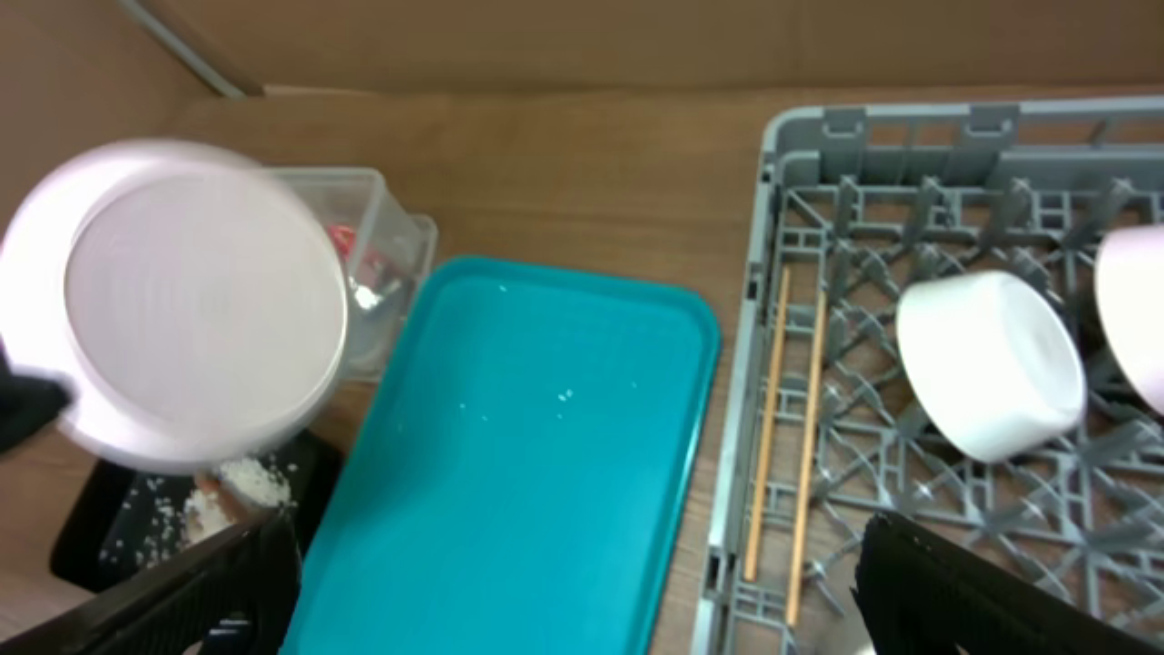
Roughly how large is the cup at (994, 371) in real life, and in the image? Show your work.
Real size ~ 10.3 cm
Edges: (957, 277), (1025, 448)
Size in pixels = sqrt((1025 - 957)**2 + (448 - 277)**2) = 184 px
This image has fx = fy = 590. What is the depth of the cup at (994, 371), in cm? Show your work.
Depth = focal length * real size / size in pixels = 590 * 10.3 / 184 = 33.0 cm
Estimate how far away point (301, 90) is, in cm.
84.5
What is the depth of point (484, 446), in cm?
51.9
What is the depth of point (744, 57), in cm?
56.5
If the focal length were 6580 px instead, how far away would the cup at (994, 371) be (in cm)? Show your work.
Depth = focal length * real size / size in pixels = 6580 * 10.3 / 184 = 368.3 cm
